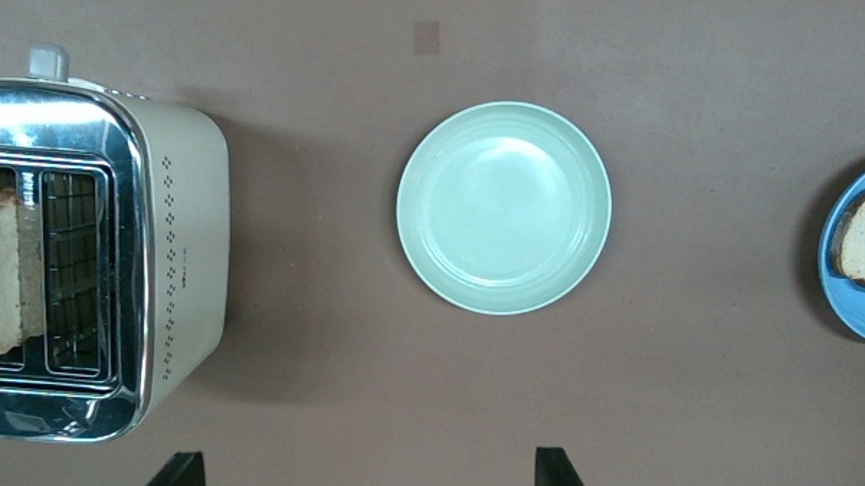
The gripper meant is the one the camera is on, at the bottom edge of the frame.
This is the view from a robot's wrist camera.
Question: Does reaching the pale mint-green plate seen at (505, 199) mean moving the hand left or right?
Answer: Right, that's it.

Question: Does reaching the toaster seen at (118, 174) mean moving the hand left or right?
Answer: Left, that's it.

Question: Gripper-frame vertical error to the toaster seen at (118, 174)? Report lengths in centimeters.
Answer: It's 9.5 centimeters up in the gripper's frame.

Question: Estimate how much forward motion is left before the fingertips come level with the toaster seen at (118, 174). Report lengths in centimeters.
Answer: Around 20.1 centimeters forward.

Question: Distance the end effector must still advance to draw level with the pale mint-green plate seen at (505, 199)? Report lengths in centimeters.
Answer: 37.6 centimeters in the pointing direction.

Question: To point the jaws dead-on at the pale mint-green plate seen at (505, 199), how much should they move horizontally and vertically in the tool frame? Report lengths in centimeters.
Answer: Shift 10.2 centimeters right and 8.0 centimeters up.

